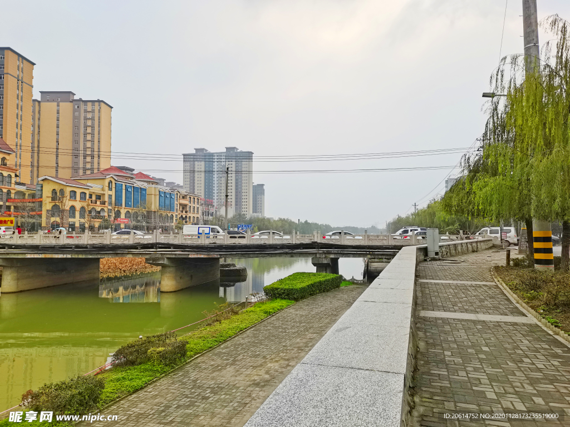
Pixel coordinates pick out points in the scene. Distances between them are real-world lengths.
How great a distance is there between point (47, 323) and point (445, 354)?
20.8m

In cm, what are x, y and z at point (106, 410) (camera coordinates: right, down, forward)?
(-309, 341, 639)

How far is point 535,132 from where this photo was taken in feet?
30.8

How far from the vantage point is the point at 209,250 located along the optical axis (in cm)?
2545

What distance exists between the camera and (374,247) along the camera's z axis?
25.1 metres

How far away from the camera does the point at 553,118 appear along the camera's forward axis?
29.8 ft

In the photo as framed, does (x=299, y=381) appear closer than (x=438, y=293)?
Yes

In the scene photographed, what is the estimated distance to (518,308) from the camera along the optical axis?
729cm

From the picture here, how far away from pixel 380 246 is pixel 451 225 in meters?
30.6

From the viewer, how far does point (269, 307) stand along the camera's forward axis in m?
14.5

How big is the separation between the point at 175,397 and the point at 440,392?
4.90 meters

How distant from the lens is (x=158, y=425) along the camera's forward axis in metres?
5.66

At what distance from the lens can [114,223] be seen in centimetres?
5681

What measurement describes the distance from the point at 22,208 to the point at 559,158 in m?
60.9

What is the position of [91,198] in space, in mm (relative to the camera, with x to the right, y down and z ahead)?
(-29352, -2238, 56062)

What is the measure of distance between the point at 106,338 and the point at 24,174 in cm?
7836

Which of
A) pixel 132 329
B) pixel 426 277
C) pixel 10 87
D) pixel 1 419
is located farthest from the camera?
pixel 10 87

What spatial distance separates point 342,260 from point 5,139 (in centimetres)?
6650

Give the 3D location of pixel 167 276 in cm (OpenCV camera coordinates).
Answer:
(-846, 454, 2656)

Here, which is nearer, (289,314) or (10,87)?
(289,314)

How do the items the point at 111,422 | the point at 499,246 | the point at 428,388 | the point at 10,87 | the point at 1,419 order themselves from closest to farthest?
the point at 428,388 < the point at 111,422 < the point at 1,419 < the point at 499,246 < the point at 10,87

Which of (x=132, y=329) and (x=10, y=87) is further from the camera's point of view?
(x=10, y=87)

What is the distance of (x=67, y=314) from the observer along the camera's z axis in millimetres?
21094
